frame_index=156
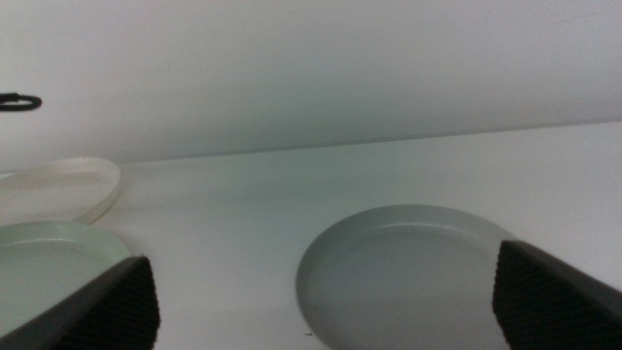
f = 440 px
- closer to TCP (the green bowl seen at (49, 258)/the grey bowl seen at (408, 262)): grey bowl
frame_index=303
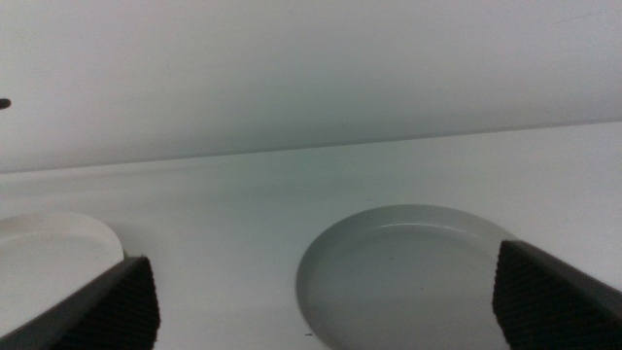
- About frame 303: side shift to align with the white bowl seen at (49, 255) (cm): left by 26.3
